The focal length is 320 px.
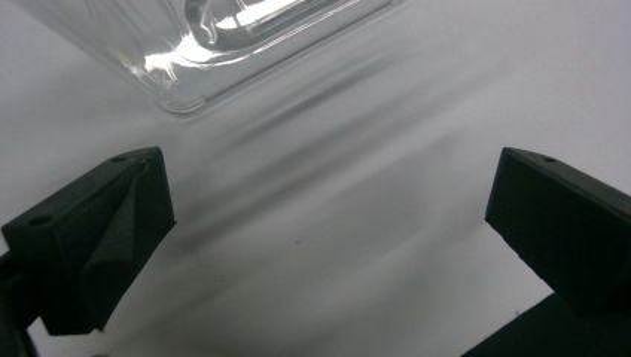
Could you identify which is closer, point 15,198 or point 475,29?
point 15,198

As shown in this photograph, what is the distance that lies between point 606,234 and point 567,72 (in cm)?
9.0

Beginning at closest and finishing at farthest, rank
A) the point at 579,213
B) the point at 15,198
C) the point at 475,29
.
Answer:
the point at 579,213, the point at 15,198, the point at 475,29

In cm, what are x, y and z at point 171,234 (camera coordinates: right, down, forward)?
(-4.5, 1.7, 10.0)

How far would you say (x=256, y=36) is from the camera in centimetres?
10.3

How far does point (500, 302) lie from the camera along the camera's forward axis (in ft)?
0.380

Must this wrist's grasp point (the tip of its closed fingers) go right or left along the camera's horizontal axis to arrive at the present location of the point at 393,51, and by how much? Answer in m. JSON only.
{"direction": "right", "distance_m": 0.022}

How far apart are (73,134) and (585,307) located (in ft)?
0.448

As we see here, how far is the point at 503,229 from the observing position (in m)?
0.085

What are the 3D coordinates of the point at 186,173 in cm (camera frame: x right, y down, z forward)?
(-4.0, -0.2, 10.1)

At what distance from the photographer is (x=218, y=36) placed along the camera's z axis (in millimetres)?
102

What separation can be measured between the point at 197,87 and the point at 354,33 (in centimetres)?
5.5

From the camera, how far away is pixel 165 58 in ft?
0.327

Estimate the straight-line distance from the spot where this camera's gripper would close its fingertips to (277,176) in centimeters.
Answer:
1.8

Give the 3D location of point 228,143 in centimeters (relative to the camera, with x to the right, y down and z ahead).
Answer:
(-2.8, -1.1, 10.3)

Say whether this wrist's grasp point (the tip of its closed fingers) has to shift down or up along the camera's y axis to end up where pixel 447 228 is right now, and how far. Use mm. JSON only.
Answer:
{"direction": "down", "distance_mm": 22}

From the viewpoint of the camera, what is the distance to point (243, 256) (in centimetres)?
10.3

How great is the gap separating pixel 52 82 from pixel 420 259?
0.424ft

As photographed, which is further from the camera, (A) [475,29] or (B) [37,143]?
(A) [475,29]

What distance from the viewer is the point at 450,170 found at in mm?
114

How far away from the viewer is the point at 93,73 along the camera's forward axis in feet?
0.320

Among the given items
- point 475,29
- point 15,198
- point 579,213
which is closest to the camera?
point 579,213

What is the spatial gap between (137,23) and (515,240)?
0.124m

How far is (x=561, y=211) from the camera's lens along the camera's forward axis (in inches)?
2.69

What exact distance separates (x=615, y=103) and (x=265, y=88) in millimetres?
134

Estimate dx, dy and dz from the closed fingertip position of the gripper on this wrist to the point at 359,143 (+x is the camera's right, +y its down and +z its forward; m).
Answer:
(0.010, -0.007, 0.002)

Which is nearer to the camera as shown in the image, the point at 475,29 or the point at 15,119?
the point at 15,119
